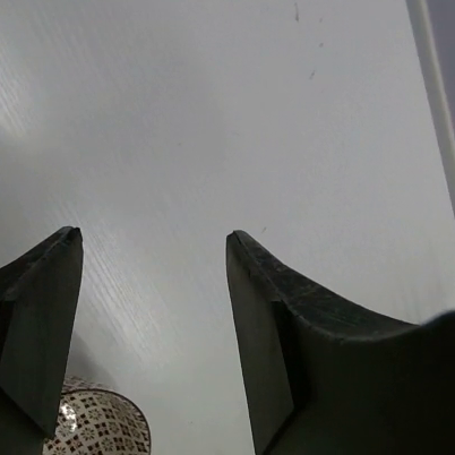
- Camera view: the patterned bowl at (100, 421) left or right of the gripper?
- Going by the photo, left.
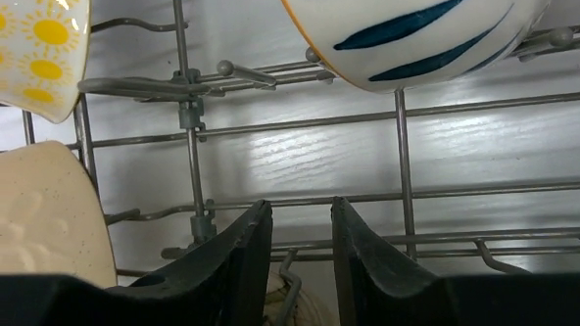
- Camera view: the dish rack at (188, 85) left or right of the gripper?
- Going by the photo, left.
